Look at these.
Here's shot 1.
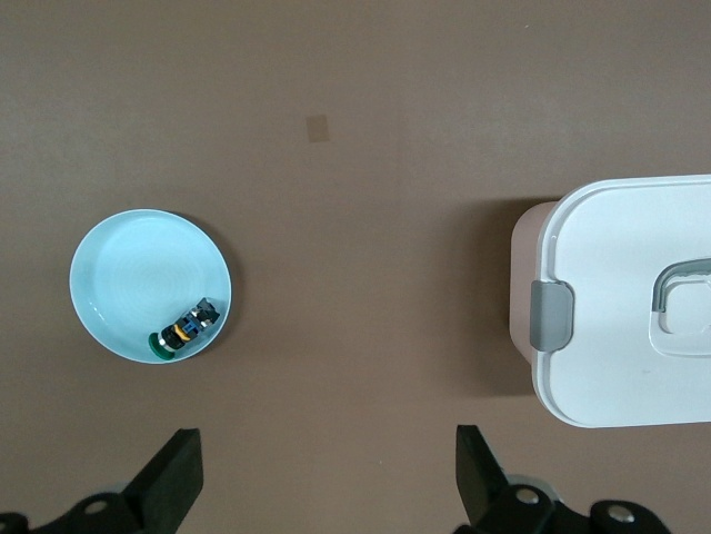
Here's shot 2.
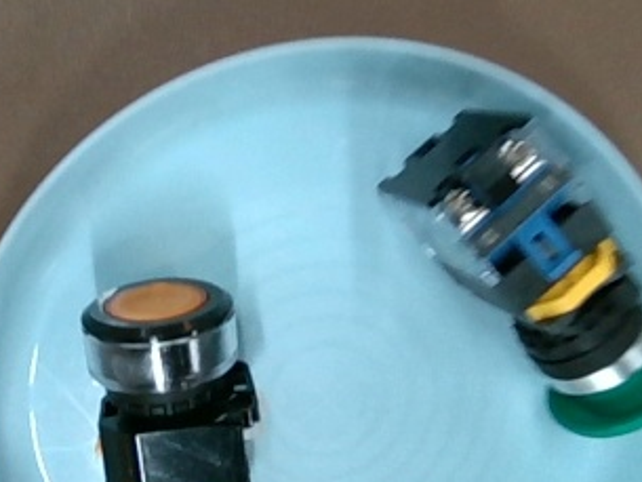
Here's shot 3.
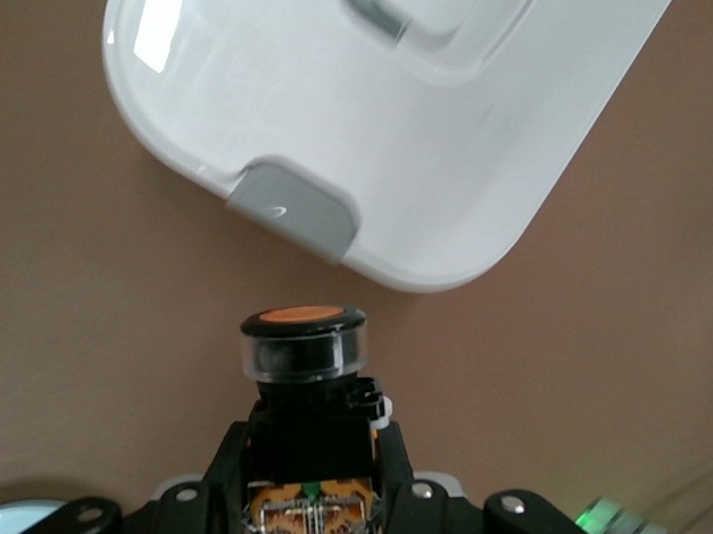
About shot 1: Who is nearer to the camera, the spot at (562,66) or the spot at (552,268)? The spot at (552,268)
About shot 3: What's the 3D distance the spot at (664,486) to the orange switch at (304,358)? ~59.7 cm
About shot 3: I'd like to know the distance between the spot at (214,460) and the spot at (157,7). ~19.2 cm
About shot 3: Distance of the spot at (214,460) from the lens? ~13.7 cm
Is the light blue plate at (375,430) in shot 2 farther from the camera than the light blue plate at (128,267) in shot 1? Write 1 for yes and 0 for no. 0
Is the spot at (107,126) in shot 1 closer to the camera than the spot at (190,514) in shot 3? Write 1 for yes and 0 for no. 0
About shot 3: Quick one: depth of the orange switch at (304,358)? ~13.6 cm
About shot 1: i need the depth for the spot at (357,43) ~48.1 cm
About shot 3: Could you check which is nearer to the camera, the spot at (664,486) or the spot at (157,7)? The spot at (157,7)
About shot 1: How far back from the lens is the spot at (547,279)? ~38.3 cm
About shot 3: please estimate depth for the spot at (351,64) ~24.3 cm
